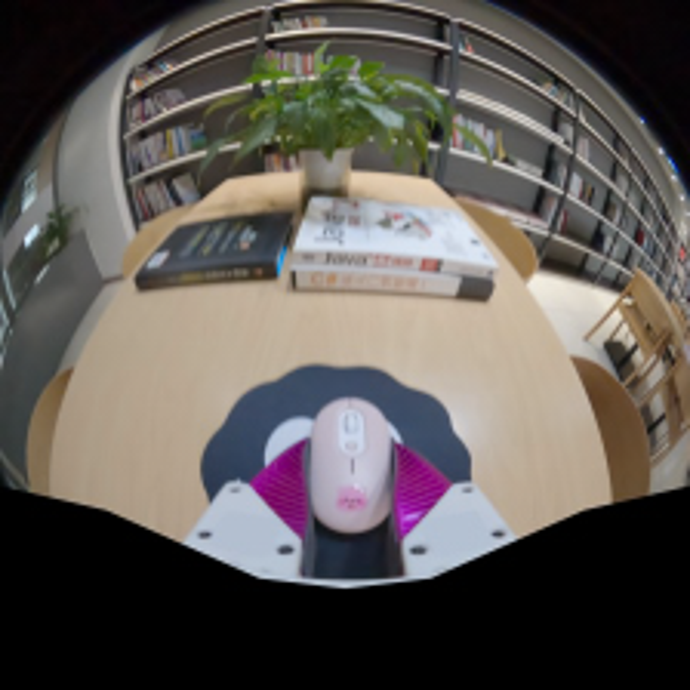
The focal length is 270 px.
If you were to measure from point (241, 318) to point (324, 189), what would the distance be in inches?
12.50

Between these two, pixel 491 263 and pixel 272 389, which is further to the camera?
pixel 491 263

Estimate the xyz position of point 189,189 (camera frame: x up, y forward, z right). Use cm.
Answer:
(114.8, 149.3, -115.9)

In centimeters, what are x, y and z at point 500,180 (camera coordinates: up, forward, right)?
(132.9, 159.8, 125.6)

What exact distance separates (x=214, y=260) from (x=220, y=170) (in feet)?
6.116

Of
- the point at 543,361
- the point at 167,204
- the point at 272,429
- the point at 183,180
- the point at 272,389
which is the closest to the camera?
the point at 272,429

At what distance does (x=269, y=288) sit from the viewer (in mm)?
336

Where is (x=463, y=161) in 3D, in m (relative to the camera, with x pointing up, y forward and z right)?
(1.373, 1.530, 0.888)

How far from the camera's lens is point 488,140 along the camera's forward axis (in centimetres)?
121.4

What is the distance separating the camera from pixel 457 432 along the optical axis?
0.215 m

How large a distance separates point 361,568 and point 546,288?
8.075 feet

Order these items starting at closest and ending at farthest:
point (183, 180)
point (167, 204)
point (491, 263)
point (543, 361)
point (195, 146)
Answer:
point (543, 361)
point (491, 263)
point (195, 146)
point (183, 180)
point (167, 204)

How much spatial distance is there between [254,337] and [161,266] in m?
0.222

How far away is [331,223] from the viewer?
0.354 metres

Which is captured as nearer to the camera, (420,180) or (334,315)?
(334,315)

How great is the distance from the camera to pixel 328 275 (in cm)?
31.9

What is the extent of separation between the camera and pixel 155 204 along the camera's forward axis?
1.470 metres

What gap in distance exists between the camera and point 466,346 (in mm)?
281

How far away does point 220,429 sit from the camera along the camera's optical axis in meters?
0.206

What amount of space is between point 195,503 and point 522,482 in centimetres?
28.1

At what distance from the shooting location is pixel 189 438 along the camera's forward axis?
19.9cm

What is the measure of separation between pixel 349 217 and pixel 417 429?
0.309 m

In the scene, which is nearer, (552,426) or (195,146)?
(552,426)
